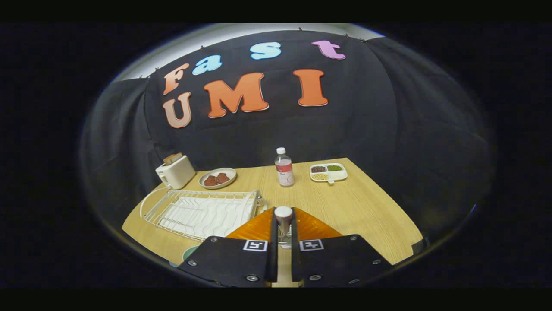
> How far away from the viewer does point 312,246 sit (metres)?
0.065 metres
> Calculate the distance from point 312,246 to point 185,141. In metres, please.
1.006 metres
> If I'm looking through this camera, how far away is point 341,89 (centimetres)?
60.4 centimetres
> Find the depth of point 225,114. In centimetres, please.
70.6 centimetres
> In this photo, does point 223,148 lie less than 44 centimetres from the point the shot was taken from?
no
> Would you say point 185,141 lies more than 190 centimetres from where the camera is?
no
